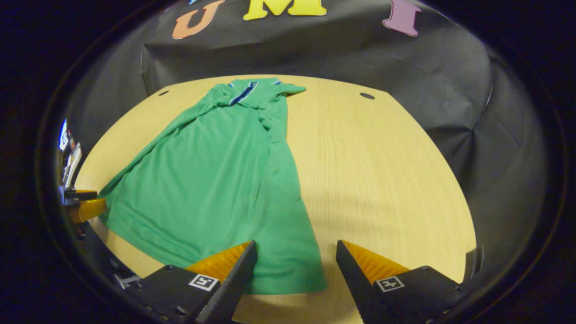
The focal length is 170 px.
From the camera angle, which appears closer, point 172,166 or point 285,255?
point 285,255

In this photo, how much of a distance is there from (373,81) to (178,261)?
0.815 meters

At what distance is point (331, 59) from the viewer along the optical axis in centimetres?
51.6

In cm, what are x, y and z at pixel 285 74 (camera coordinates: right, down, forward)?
(-1.5, -43.4, 61.8)

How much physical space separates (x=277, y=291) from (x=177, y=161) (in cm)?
24.3

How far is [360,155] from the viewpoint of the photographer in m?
0.251

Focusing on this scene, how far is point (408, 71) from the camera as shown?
0.423 m

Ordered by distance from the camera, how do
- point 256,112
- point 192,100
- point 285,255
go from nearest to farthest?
point 285,255 → point 256,112 → point 192,100

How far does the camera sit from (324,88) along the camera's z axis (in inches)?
18.75

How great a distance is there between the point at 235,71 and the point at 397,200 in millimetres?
816

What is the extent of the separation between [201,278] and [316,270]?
0.112m

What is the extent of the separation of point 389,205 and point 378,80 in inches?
24.45

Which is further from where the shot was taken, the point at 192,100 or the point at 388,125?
the point at 192,100

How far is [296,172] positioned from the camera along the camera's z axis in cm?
21.5

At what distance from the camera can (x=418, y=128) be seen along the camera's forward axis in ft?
1.145

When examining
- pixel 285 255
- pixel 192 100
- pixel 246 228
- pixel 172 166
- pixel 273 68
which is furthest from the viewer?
pixel 273 68

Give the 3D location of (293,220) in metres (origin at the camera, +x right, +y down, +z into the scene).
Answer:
(0.006, 0.072, 0.168)

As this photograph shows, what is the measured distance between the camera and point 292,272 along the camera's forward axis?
125 millimetres

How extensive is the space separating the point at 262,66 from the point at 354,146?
608 mm

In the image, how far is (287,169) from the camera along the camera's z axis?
0.218 m

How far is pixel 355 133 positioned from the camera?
29.4cm

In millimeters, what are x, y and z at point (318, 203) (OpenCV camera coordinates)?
(36, 55, 185)

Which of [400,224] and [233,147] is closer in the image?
[400,224]
